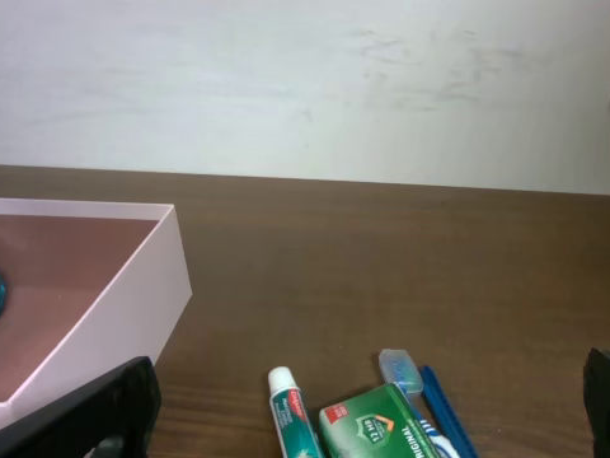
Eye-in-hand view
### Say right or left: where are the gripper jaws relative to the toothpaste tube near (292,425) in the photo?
Right.

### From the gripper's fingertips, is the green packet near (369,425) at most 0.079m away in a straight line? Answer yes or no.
No.

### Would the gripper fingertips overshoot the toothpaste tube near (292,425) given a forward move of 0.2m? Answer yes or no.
Yes.

